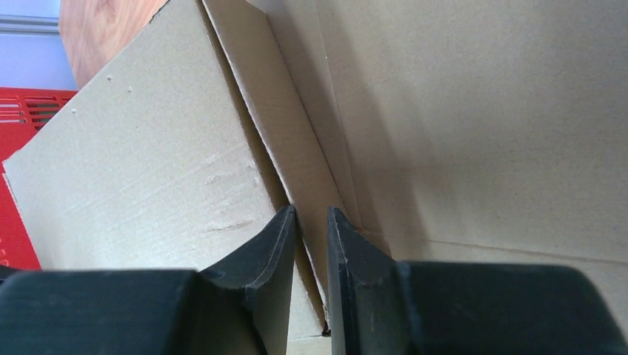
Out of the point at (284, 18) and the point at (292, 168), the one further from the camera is the point at (284, 18).
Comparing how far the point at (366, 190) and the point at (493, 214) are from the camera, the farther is the point at (366, 190).
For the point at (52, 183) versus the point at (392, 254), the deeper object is the point at (52, 183).
